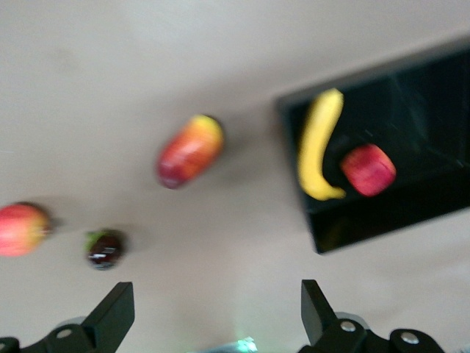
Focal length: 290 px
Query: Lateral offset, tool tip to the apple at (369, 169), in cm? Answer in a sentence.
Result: Lining my fingers up with the apple at (369, 169) takes a sideways move of 21.8 centimeters to the right.
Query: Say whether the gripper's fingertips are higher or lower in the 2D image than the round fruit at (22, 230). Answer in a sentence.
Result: In the 2D image, the gripper's fingertips appear lower than the round fruit at (22, 230).
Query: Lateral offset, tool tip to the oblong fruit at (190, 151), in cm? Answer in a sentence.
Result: Lining my fingers up with the oblong fruit at (190, 151) takes a sideways move of 5.5 centimeters to the left.
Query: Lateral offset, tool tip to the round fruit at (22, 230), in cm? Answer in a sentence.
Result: Lining my fingers up with the round fruit at (22, 230) takes a sideways move of 31.0 centimeters to the left.
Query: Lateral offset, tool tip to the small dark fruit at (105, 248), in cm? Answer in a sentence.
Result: Lining my fingers up with the small dark fruit at (105, 248) takes a sideways move of 20.1 centimeters to the left.
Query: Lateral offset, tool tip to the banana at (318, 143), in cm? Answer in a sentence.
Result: Lining my fingers up with the banana at (318, 143) takes a sideways move of 13.2 centimeters to the right.
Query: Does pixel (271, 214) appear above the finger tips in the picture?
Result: Yes.
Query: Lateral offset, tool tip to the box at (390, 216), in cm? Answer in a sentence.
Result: Lining my fingers up with the box at (390, 216) takes a sideways move of 25.8 centimeters to the right.
